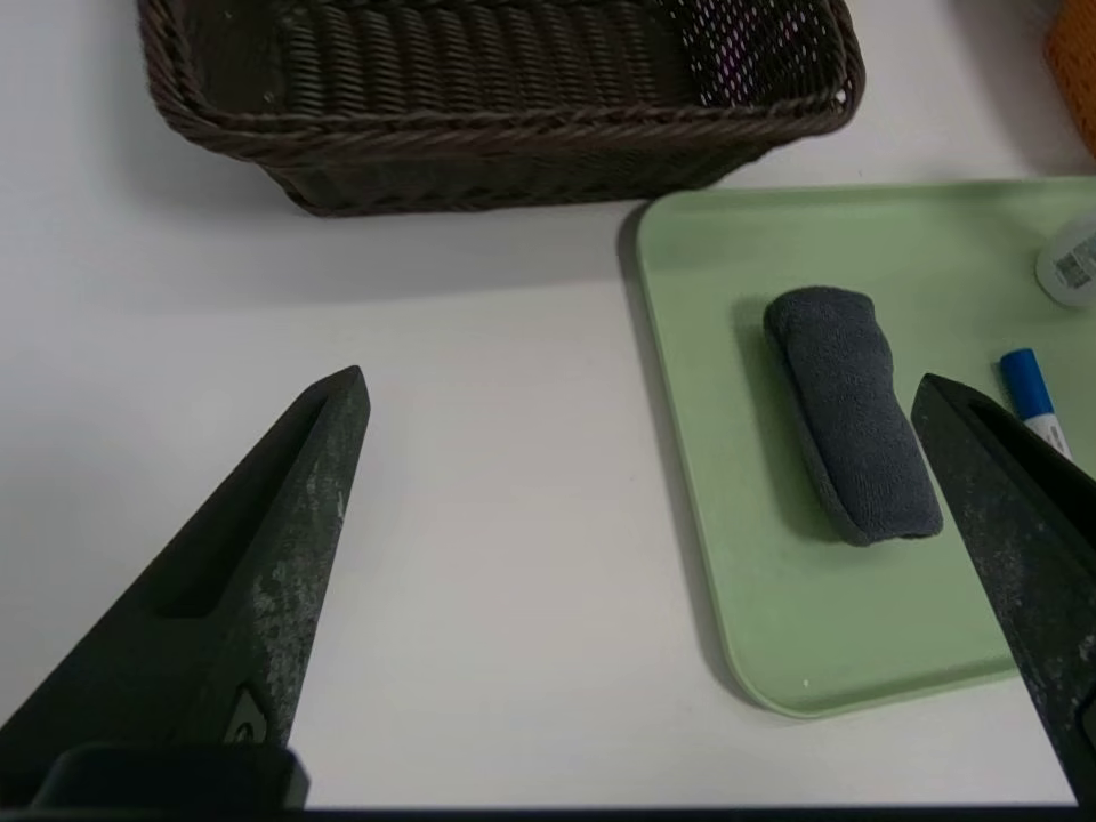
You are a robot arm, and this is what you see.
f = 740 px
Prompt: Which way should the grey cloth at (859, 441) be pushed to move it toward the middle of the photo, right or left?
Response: left

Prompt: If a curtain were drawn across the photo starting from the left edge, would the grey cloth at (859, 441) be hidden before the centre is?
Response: no

